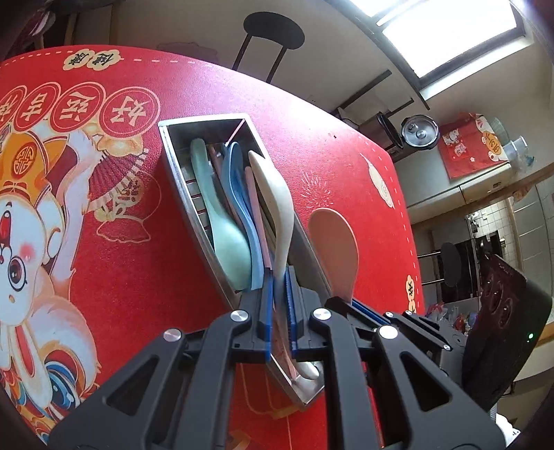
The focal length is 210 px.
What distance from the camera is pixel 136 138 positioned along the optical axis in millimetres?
168

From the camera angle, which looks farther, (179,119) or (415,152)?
(415,152)

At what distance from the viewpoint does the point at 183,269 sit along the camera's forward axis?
0.17 m

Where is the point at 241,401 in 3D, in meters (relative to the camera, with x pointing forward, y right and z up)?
(0.148, -0.034, -0.171)

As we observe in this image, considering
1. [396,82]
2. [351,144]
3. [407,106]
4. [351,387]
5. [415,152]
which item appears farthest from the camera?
[415,152]

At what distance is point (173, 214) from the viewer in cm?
17.5

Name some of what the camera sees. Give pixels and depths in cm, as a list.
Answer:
- steel tray (180, 173): 14.6 cm
- green spoon (225, 225): 18.3 cm
- blue spoon (239, 194): 19.5 cm
- white spoon (277, 194): 11.4 cm

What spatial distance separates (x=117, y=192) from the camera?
0.15 metres

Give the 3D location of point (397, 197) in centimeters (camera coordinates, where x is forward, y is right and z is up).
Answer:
(47.5, 30.3, 6.2)

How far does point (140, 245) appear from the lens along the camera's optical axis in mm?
150

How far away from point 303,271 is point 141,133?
220mm

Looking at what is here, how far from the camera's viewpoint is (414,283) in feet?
1.35

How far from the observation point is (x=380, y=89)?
1051mm

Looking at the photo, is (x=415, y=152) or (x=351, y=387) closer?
(x=351, y=387)

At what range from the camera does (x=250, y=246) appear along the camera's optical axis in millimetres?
187

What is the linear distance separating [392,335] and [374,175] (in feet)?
1.41

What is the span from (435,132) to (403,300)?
3.987ft

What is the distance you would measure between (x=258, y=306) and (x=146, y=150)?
18.2cm
